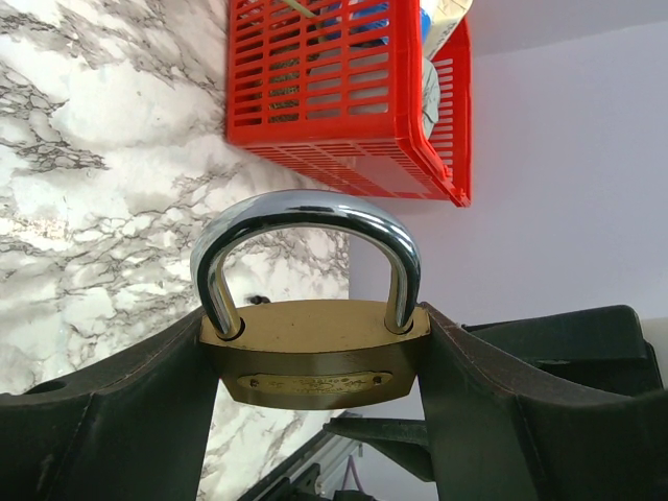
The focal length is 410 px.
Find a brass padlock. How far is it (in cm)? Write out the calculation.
Position in the image: (316, 354)
Opposite edges: (206, 314), (417, 285)
Apparent span = √((417 − 206)² + (314 − 285)²) = 213 px
Real span ≈ 5.5 cm
Distance = focal length × real span / apparent span = 410 × 5.5 / 213 = 10.6 cm
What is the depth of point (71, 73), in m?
0.318
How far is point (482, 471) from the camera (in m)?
0.073
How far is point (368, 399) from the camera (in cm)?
12.2
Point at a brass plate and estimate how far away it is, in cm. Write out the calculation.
Position in the image: (358, 381)
Opposite edges: (240, 385), (386, 382)
Apparent span = √((386 − 240)² + (385 − 382)²) = 146 px
Real span ≈ 4.3 cm
Distance = focal length × real span / apparent span = 410 × 4.3 / 146 = 12.1 cm
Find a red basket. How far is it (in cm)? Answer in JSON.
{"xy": [328, 106], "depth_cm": 40.8}
